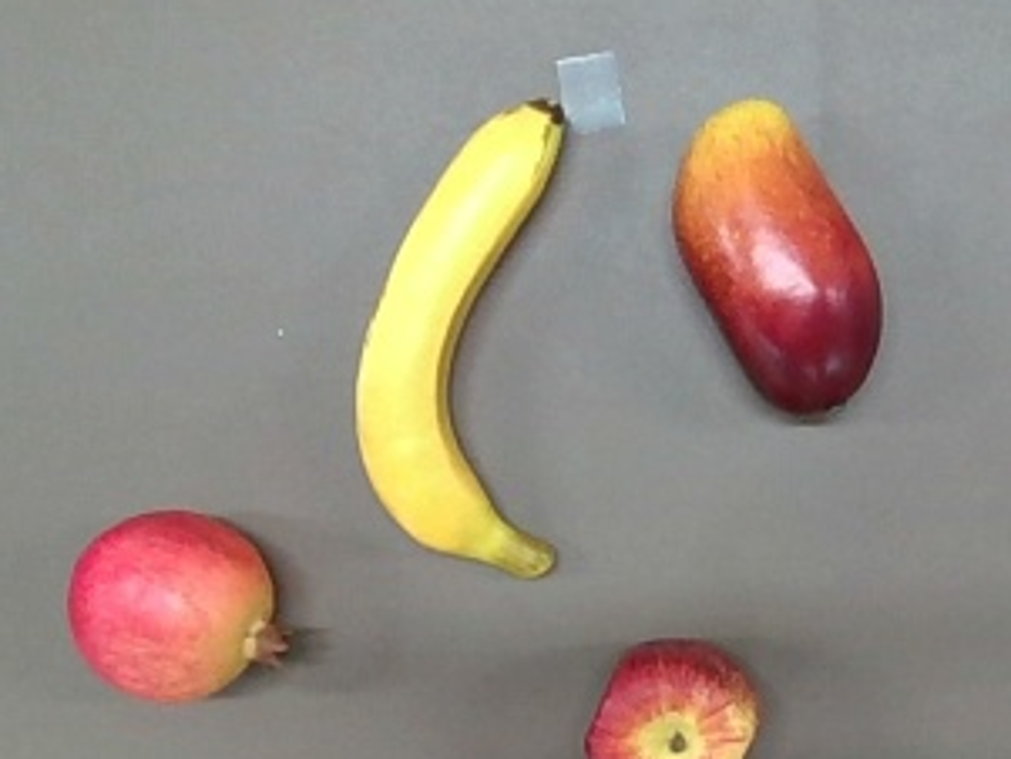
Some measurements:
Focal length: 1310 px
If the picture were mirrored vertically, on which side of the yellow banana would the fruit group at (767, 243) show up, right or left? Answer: right
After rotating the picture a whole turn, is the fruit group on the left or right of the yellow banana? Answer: right
